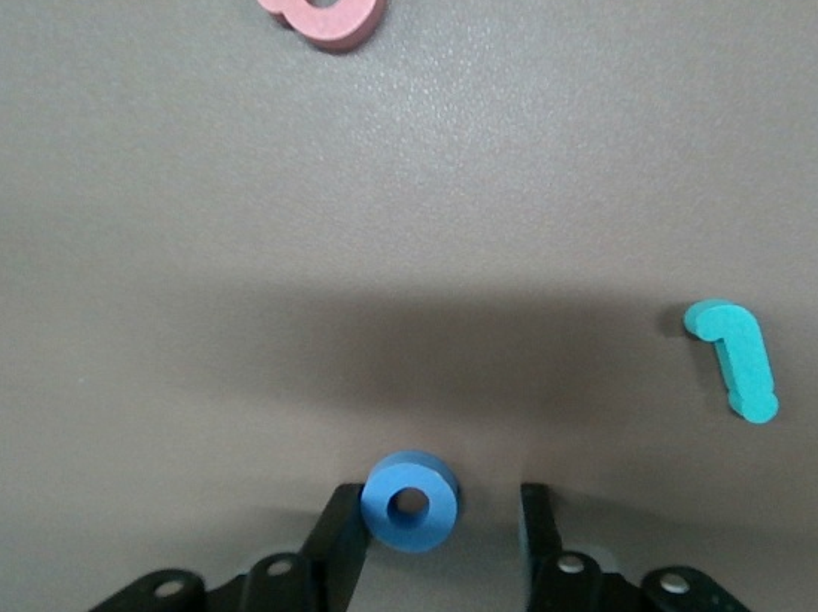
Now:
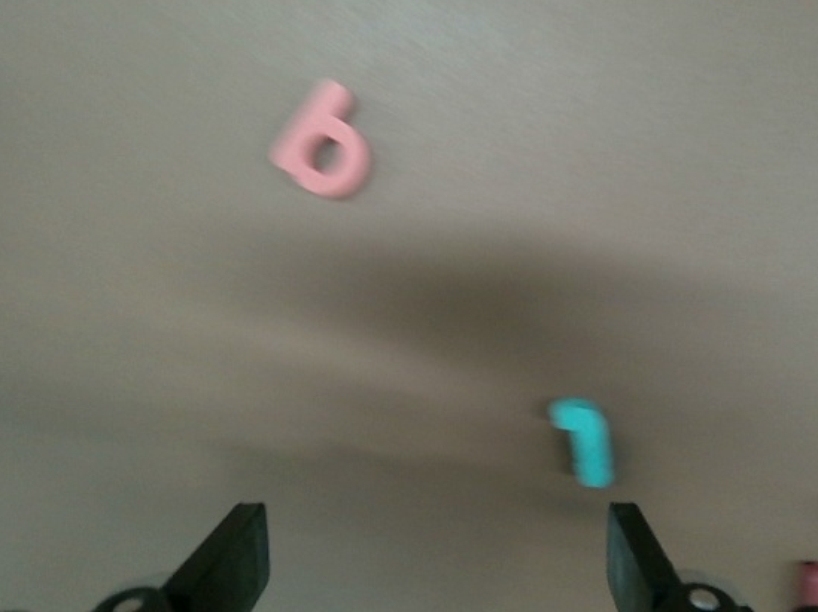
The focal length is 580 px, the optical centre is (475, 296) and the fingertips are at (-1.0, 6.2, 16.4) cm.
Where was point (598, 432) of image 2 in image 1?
[750, 340]
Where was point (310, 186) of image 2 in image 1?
[308, 30]
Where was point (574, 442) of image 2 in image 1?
[724, 359]
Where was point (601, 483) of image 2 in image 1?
[765, 415]
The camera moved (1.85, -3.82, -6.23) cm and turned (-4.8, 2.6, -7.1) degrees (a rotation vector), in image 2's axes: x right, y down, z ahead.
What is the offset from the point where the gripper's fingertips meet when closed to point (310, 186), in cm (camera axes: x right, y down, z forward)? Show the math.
Match in image 1: (308, 30)
Lens distortion: small
With the camera's turn undone = (308, 30) rotated by (4.8, -2.6, 7.1) degrees = (310, -57)
Shift in y = -57 − 186 = -243 px
Pixels from centre = -57 − 296 = -353 px
Depth = (focal length × move down − pixels from centre × move ahead) ÷ shift = (580 × (-3.82) − (-353) × (-6.23)) ÷ (-243) = (-2215.6 − 2199.19) ÷ (-243) = -4414.79 ÷ (-243) = 18.2 cm
Right of the camera = (x − centre x) × depth ÷ focal length = (310 − 475) × 18.2 ÷ 580 = -5.2 cm
Down from the camera = (y − centre y) × depth ÷ focal length = (186 − 296) × 18.2 ÷ 580 = -3.5 cm
From the fingertips = (right, down, depth) − fingertips = (-5.2, -3.5, 18.2) − (-1.0, 6.2, 16.4) = (-4.2, -9.7, 1.8) cm
Between the fingers? no
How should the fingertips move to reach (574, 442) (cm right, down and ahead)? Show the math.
Match in image 1: (724, 359)
Lens distortion: small
With the camera's turn undone = (724, 359) rotated by (4.8, -2.6, 7.1) degrees = (685, 337)
Shift in x = 685 − 574 = 111 px
Pixels from centre = 685 − 475 = 210 px
Depth = (focal length × move right − pixels from centre × move ahead) ÷ shift = (580 × 1.85 − 210 × (-6.23)) ÷ 111 = (1073 − (-1308.3)) ÷ 111 = 2381.3 ÷ 111 = 21.5 cm
Right of the camera = (x − centre x) × depth ÷ focal length = (574 − 475) × 21.5 ÷ 580 = 3.7 cm
Down from the camera = (y − centre y) × depth ÷ focal length = (442 − 296) × 21.5 ÷ 580 = 5.4 cm
From the fingertips = (right, down, depth) − fingertips = (3.7, 5.4, 21.5) − (-1.0, 6.2, 16.4) = (4.7, -0.8, 5.1) cm
Between the fingers? no
